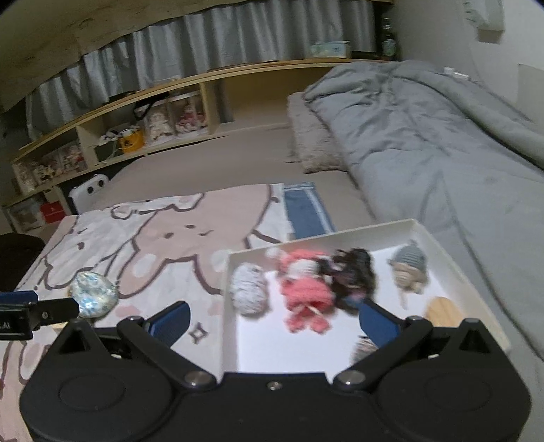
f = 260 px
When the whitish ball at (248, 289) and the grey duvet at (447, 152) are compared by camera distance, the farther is the grey duvet.
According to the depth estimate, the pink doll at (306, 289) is 32 cm from the camera.
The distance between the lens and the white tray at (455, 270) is 29 cm.
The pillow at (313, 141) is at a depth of 77 cm.
